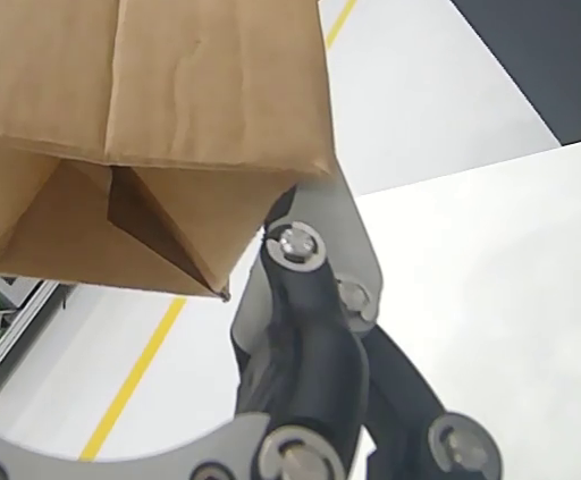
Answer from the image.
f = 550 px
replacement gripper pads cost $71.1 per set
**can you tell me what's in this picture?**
a black and grey robot gripper is next to a brown paper bag or box, above a white floor with a yellow line on it.

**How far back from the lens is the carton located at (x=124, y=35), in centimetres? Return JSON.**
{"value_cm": 10.2}

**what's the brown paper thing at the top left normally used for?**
it's normally used for holding and carrying things.

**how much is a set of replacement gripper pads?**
$71.1 per set

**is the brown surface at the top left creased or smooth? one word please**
creased

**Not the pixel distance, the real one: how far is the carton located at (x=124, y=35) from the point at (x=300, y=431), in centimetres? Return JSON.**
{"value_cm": 7.6}

